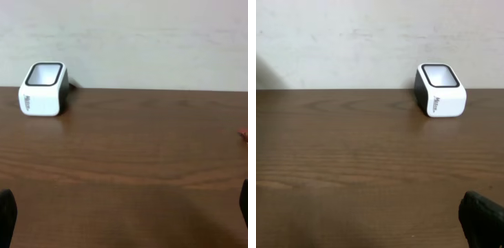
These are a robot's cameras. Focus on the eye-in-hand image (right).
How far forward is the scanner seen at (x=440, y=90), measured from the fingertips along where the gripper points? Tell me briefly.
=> The gripper's remaining advance to be level with the scanner seen at (x=440, y=90) is 386 millimetres.
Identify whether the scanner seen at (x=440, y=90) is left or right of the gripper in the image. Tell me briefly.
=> Relative to the gripper, the scanner seen at (x=440, y=90) is on the right.
